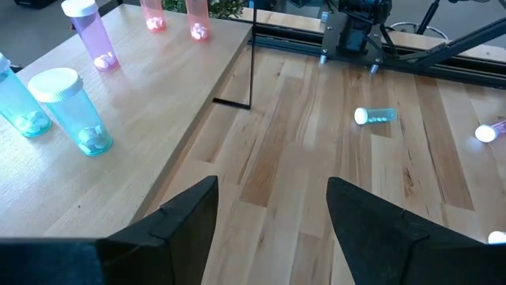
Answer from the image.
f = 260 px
Is the separation between the white cap at column 55, row 84 and the tool tip below 0.31 meters? Return a boolean. true
Q: in the tool frame, how should the end effector translate to align with the pink bottle at column 104, row 63? 0.165 meters to the left and 0.044 meters up
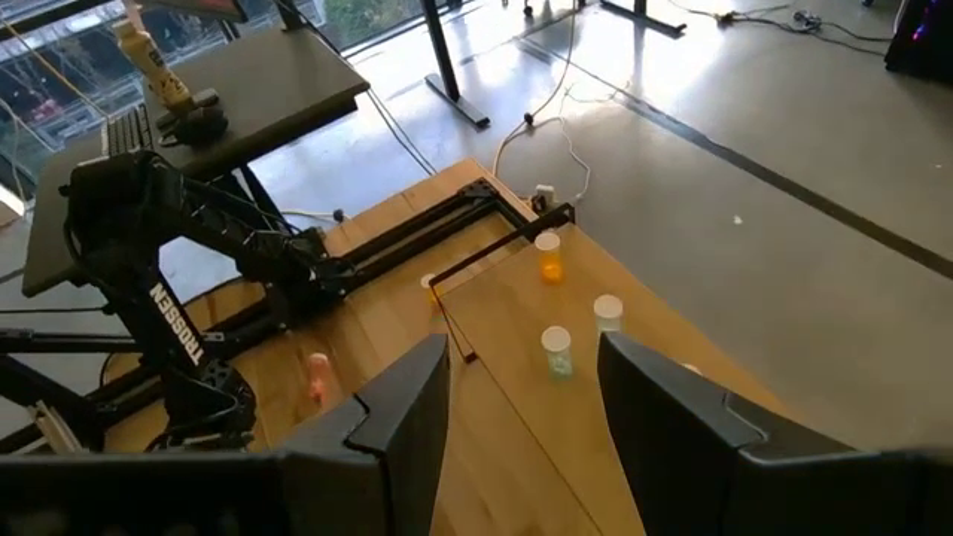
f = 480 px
Is the separation between the white cap at column 557, row 340 and the tool tip below 0.8 meters? Return a boolean. true
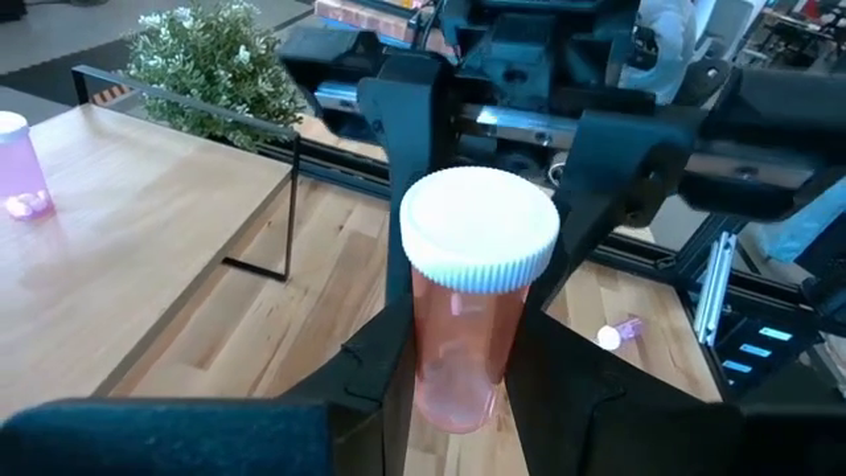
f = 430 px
Is the separation between the pink medicine bottle at column 480, row 224 and the tool tip below 0.031 meters? Return a boolean. false
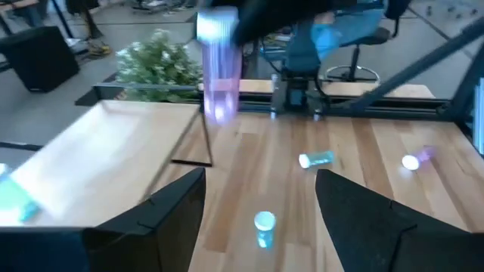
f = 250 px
Is the separation between the white cap at column 265, row 219 and the tool tip below 0.2 meters? Return a boolean. false
